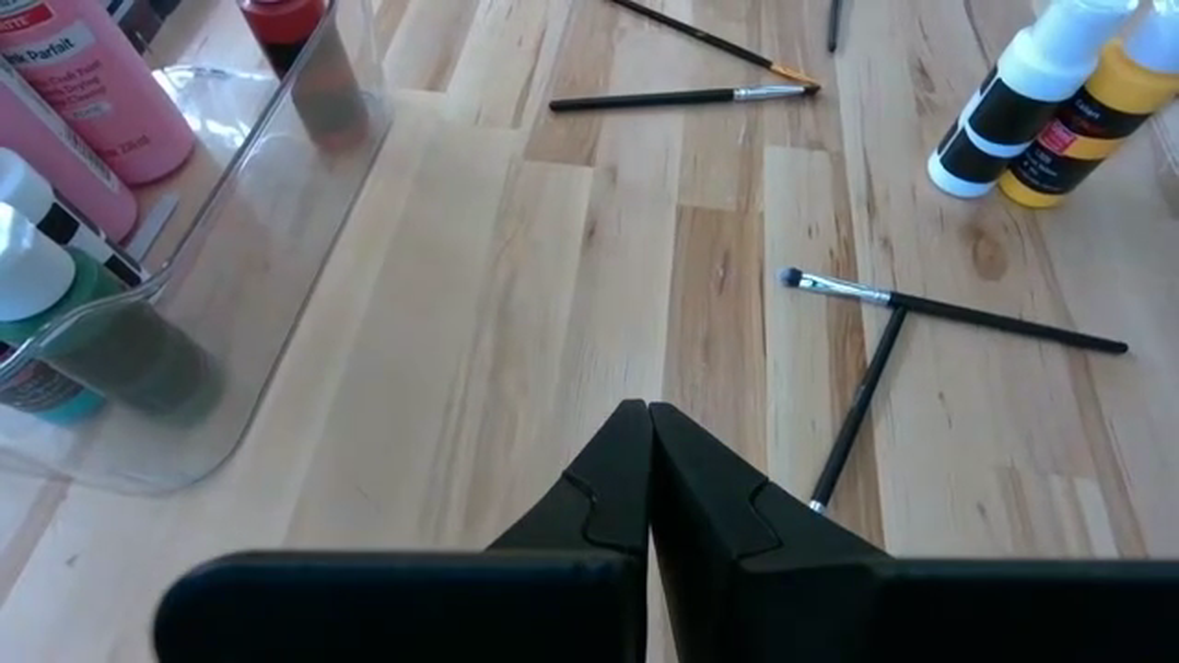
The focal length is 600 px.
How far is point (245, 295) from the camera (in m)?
0.27
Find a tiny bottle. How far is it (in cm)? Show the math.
Position in the image: (1045, 65)
Edge pixels: (999, 60), (1055, 108)
Span in the image = √((1055 − 999)² + (108 − 60)²) = 74 px
True span ≈ 3.2 cm
Depth = focal length × true span ÷ span in the image = 600 × 3.2 ÷ 74 = 25.9 cm
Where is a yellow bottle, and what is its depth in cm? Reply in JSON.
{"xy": [1132, 85], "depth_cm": 24.5}
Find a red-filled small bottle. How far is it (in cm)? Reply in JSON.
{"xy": [321, 107], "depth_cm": 25.3}
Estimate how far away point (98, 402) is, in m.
0.24
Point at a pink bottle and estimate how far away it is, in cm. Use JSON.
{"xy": [67, 48], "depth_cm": 23.9}
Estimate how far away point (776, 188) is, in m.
0.31
